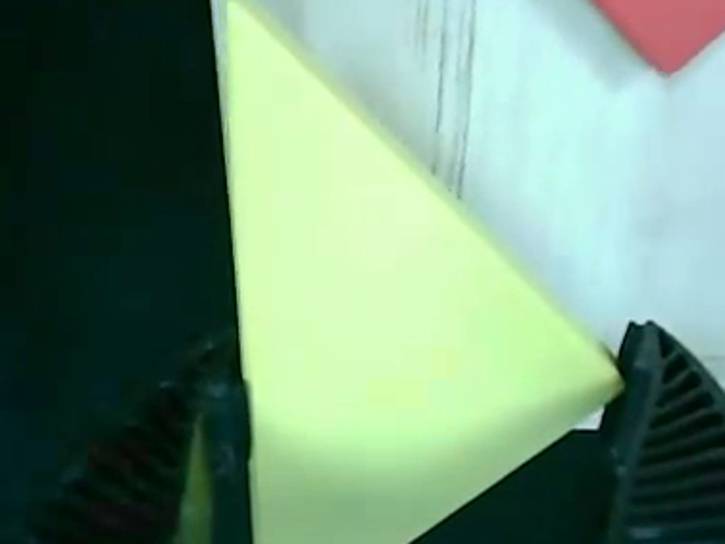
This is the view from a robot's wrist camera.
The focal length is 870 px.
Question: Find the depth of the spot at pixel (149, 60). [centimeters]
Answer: About 12.6cm.

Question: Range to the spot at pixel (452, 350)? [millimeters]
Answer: About 117mm from the camera.

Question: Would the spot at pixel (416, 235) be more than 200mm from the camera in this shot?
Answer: no

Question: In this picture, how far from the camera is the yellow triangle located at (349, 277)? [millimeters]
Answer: Looks like 112mm.

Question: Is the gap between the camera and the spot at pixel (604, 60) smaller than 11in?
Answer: yes

